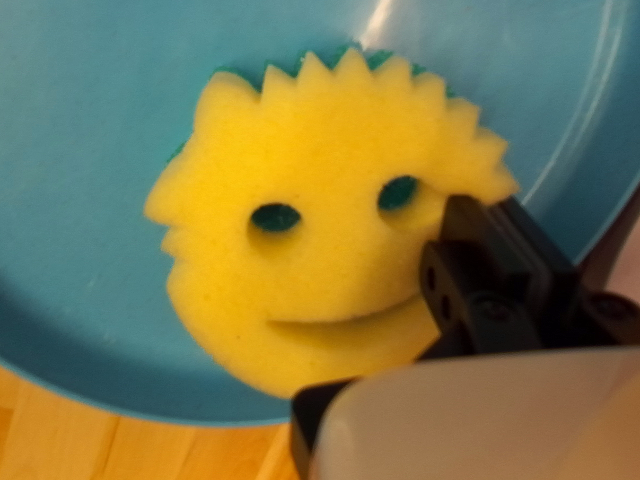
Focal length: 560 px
For this image, determine the depth of the yellow smiley-faced sponge at (321, 166).
[A] 0.084 metres
[B] 0.028 metres
[C] 0.145 metres
[D] 0.048 metres
C

Next: the spot at pixel (529, 66) or the spot at pixel (209, 342), which is closer to the camera?
[A] the spot at pixel (529, 66)
[B] the spot at pixel (209, 342)
B

please estimate depth for the spot at pixel (570, 251)
[A] 0.326 metres
[B] 0.508 metres
[C] 0.209 metres
[D] 0.134 metres
C

I want to know how far the spot at pixel (529, 66) is from the spot at pixel (295, 347).
[A] 0.436 metres
[B] 0.063 metres
[C] 0.229 metres
[D] 0.120 metres
D

Camera-to-spot at pixel (594, 55) range?
[A] 0.200 metres
[B] 0.365 metres
A

depth check: the spot at pixel (149, 345) beyond the spot at pixel (505, 203)?
[A] Yes
[B] No
A

What's the distance from my viewpoint to the spot at pixel (295, 347)?
[A] 0.165 metres
[B] 0.098 metres
A

